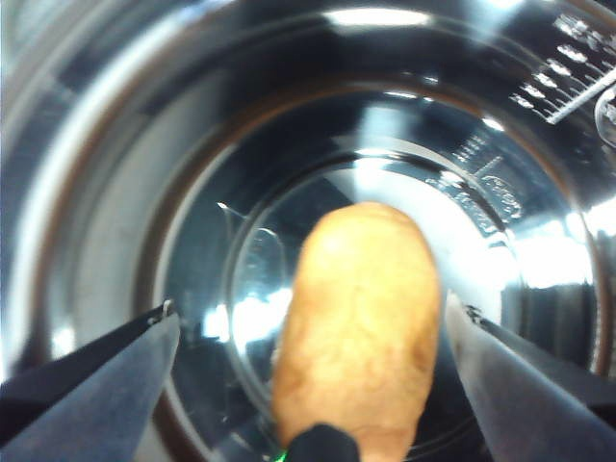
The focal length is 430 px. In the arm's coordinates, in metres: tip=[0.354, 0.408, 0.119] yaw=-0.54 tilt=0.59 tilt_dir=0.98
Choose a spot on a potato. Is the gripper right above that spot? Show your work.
Potato: pixel (356, 322)
Spot straight below the gripper: (315, 313)
Offset right in the picture ≈ 0.012 m
Offset up in the picture ≈ -0.002 m
Picture right, in the arm's axes = (cos(yaw), sin(yaw)) = (cos(-0.54), sin(-0.54)) = (0.858, -0.514)
Picture up, in the arm's axes = (-sin(yaw), cos(yaw)) = (0.514, 0.858)
Move = offset right × picture right + offset up × picture up = 0.012 × (0.858, -0.514) + (-0.002) × (0.514, 0.858) = (0.009, -0.008) m
Goal = tip + move = (0.354, 0.408) + (0.009, -0.008) = (0.363, 0.400) m
Length of the move = √(0.009² + (-0.008)²) = 0.012 m
Lined up (within 0.02 m)? 0.012 < 0.02, so yes
